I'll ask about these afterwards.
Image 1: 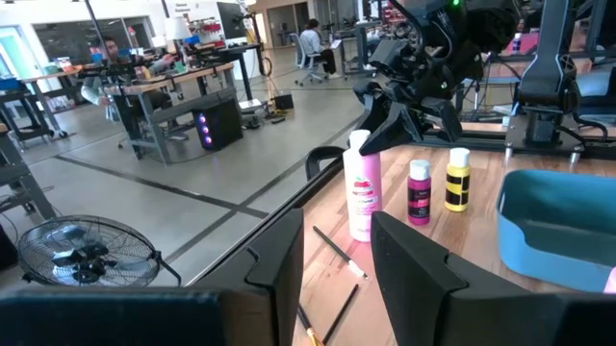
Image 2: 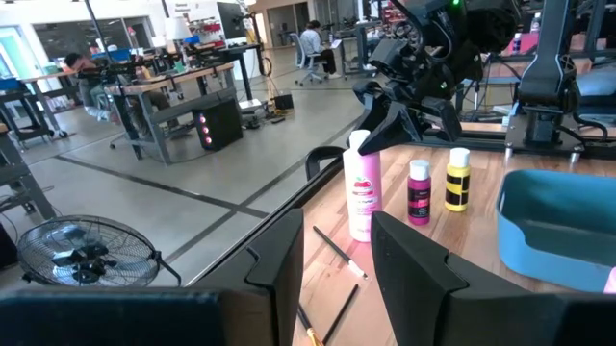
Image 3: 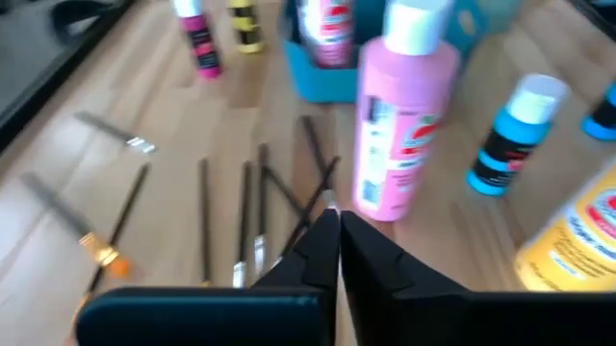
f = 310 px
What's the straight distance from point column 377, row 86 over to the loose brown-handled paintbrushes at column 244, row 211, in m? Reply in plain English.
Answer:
Between point column 377, row 86 and the loose brown-handled paintbrushes at column 244, row 211, the distance is 0.16 m.
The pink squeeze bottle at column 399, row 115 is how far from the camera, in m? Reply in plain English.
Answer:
The distance between the lens and the pink squeeze bottle at column 399, row 115 is 0.17 m.
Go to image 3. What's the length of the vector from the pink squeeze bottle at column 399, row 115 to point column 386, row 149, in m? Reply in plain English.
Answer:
The pink squeeze bottle at column 399, row 115 and point column 386, row 149 sit about 0.03 m from each other.
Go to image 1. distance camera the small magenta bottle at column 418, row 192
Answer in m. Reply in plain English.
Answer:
Relative to the camera, the small magenta bottle at column 418, row 192 sits at a depth of 0.46 m.
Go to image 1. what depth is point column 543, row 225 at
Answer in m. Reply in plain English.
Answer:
The range from the camera to point column 543, row 225 is 0.43 m.
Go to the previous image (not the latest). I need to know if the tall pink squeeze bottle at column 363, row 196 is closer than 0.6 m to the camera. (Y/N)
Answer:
Y.
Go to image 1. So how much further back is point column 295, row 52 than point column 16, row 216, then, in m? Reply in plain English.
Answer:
The additional distance from the camera to point column 295, row 52, beyond point column 16, row 216, is 3.50 m.
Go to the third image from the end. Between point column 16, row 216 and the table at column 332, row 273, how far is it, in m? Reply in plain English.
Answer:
The 3D distance between the table at column 332, row 273 and point column 16, row 216 comes to 3.21 m.
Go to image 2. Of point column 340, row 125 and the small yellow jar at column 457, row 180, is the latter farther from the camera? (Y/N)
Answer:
N.
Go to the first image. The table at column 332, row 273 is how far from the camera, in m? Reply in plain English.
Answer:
From the lens, the table at column 332, row 273 is about 0.41 m away.
